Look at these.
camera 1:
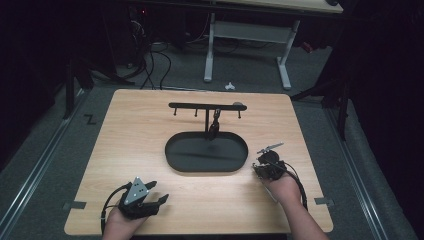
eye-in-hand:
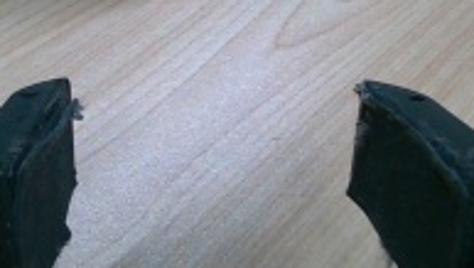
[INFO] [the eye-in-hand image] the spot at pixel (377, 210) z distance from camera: 9.7 cm
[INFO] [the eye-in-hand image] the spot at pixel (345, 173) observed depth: 14.1 cm
